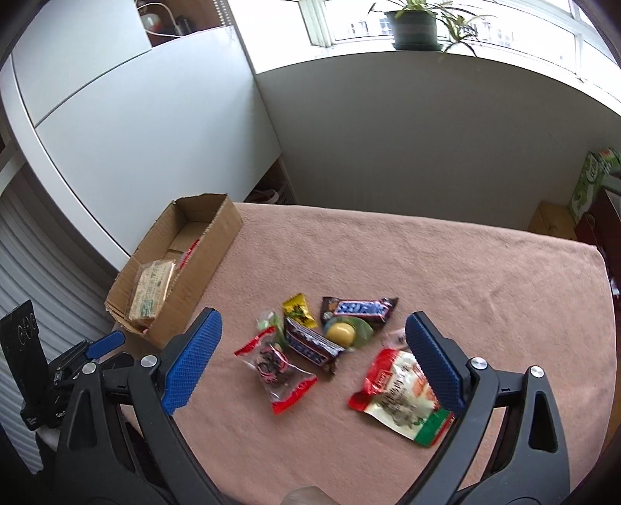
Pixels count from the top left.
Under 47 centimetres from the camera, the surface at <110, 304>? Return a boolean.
True

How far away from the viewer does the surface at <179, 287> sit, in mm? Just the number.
275

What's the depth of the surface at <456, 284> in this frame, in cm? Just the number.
23.8

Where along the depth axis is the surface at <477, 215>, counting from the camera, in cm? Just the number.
70.3

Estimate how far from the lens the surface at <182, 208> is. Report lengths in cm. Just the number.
43.6

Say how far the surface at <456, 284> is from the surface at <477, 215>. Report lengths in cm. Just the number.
64.8

